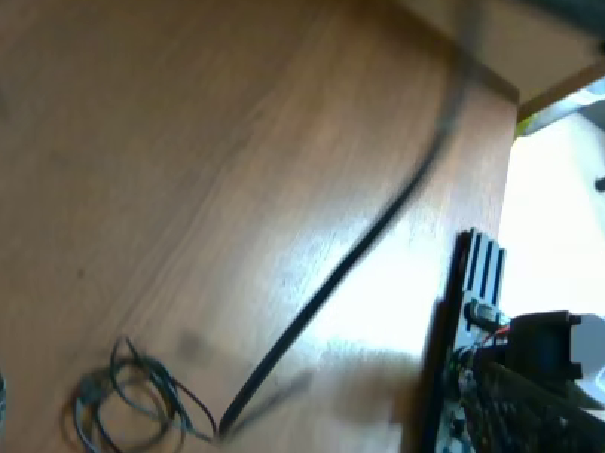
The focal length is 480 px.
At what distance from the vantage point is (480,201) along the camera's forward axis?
0.730 meters

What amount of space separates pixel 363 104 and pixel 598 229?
221.4 cm

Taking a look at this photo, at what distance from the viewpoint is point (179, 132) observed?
0.531 m

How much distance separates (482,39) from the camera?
0.841 meters

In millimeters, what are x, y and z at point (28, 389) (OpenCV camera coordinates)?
(-226, 136, 377)

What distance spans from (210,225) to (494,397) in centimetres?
43.8

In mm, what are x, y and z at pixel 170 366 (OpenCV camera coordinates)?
(-123, 130, 440)

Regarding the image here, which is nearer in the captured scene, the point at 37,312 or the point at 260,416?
the point at 37,312

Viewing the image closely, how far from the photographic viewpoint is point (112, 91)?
508 millimetres

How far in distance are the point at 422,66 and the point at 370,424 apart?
0.545 m

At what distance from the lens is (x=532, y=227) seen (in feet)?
7.323

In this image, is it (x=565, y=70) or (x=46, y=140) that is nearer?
(x=46, y=140)

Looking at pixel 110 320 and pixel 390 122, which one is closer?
pixel 110 320

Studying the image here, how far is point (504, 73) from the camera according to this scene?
876mm

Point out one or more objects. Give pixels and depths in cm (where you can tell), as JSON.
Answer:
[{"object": "long cable", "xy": [347, 266]}, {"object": "knot", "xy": [133, 406], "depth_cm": 41.3}]

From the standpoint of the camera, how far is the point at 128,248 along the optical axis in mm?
458

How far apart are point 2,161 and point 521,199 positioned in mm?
2218

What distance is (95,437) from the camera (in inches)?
15.37
